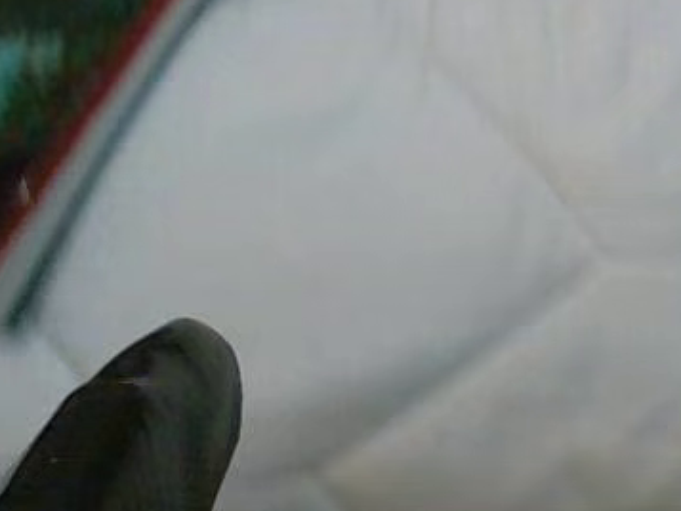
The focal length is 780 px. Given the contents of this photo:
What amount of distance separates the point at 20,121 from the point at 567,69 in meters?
0.13

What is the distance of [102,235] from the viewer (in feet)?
0.60

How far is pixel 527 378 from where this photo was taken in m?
0.18

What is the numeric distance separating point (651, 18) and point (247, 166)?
118 millimetres

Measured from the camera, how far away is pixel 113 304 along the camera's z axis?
0.595ft

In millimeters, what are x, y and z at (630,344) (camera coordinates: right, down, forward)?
(71, 22, 183)

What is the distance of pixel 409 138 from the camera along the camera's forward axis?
191 mm

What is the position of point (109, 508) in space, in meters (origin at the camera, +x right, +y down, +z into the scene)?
(-0.019, 0.021, 0.065)

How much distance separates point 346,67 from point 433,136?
2.9cm

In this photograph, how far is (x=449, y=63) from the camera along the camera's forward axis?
0.20 m

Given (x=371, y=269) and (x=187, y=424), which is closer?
(x=187, y=424)

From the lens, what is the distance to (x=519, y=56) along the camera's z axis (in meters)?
0.20

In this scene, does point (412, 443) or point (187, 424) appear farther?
point (412, 443)

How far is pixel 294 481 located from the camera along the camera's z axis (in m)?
0.19

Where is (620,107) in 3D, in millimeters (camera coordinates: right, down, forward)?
(73, -38, 195)

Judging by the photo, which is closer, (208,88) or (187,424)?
(187,424)

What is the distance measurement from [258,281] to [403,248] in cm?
3.5

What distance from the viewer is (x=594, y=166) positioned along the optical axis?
0.622 feet

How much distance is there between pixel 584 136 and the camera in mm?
192

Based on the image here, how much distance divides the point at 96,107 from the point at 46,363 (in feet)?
0.19

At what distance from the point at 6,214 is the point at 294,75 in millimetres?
74
